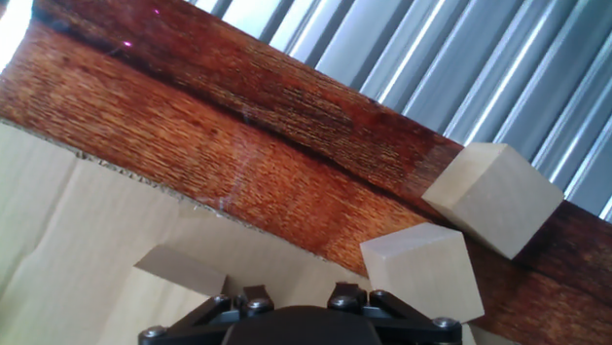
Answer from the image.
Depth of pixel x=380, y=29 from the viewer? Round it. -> Around 0.35 m.
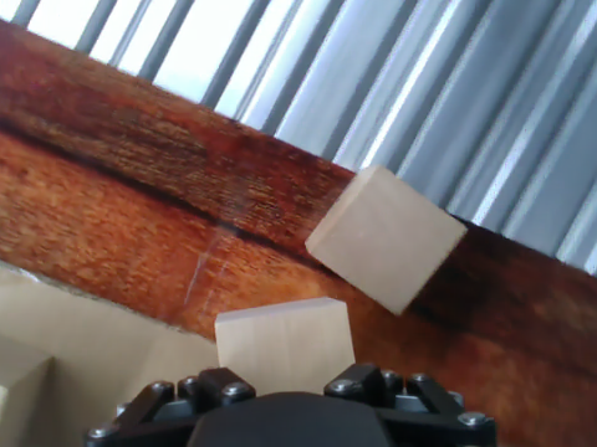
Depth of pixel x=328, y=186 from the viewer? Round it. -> Around 0.35 m.
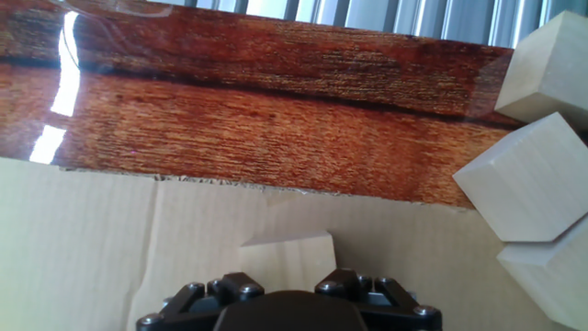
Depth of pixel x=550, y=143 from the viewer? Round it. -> Around 0.27 m.
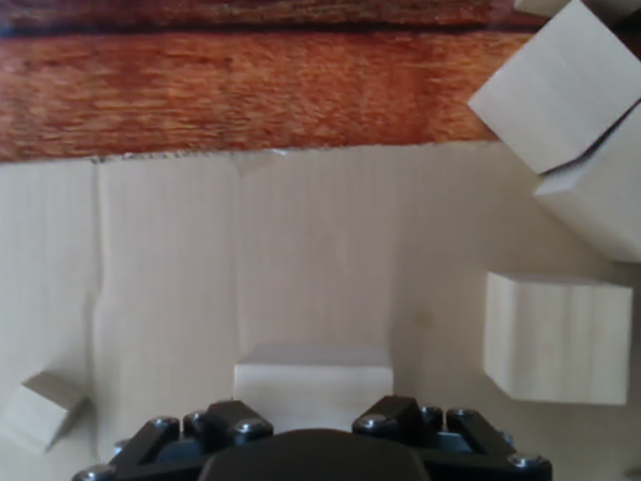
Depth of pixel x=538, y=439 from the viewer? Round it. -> Around 0.40 m.
